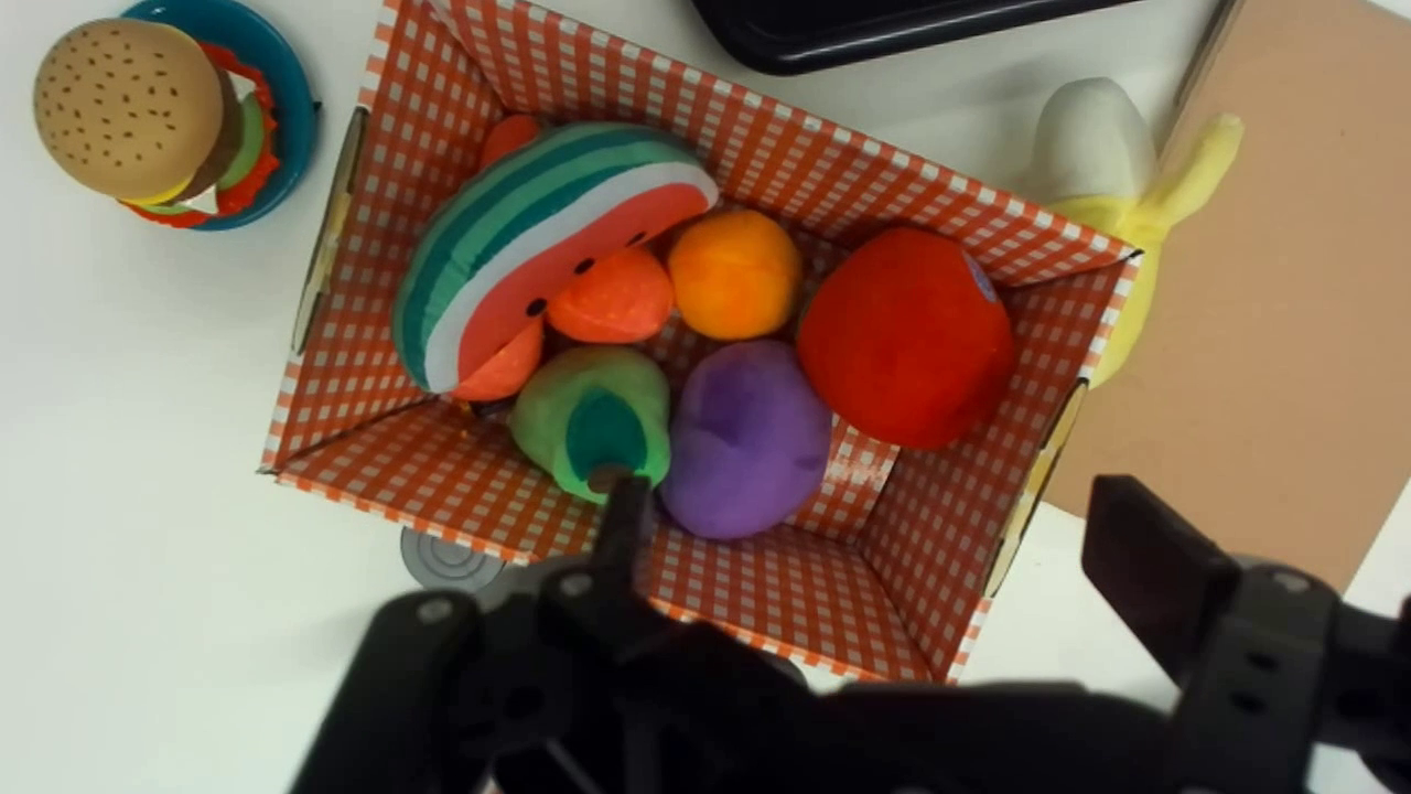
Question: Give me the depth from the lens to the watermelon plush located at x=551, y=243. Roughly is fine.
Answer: 26 centimetres

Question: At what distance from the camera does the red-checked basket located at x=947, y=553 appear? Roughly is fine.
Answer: 32 centimetres

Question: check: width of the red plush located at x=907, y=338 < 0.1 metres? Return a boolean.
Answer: true

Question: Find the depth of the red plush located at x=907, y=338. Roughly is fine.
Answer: 28 centimetres

